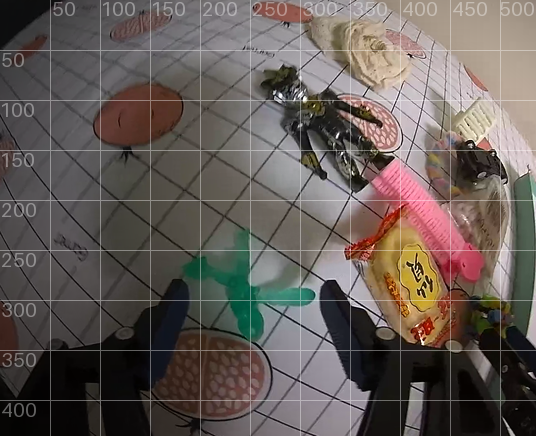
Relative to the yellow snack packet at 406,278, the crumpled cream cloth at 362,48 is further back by 5 centimetres.
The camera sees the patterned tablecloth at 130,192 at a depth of 14 centimetres.
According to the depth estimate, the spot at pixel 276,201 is 15 centimetres from the camera.
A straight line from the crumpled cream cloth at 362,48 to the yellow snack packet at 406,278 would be 19 centimetres long.
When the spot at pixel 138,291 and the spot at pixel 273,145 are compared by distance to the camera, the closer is the spot at pixel 138,291.
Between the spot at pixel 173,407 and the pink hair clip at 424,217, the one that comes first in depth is the spot at pixel 173,407.
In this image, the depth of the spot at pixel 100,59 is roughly 17 centimetres.
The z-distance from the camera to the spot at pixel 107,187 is 14 centimetres.
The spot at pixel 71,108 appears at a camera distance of 15 centimetres.
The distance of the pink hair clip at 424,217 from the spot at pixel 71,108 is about 28 centimetres.
